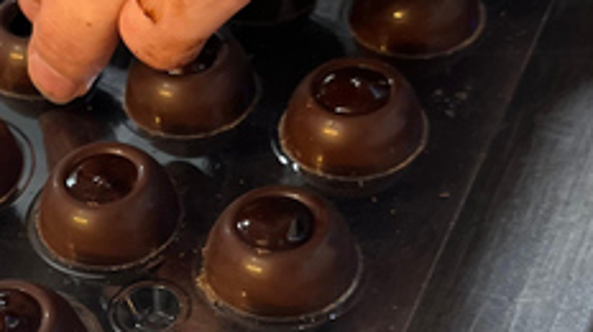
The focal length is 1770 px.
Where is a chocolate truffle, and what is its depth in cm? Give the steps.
Location: (279, 256)
Edges: (205, 251), (356, 259)
Size in pixels = sqrt((356 - 205)^2 + (259 - 251)^2) = 151 px
Physical size: about 2.6 cm
Distance = focal length * physical size / size in pixels = 1770 * 2.6 / 151 = 30.5 cm
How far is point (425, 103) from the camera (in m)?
0.339
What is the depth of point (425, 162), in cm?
32.6
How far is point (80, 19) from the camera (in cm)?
30.6
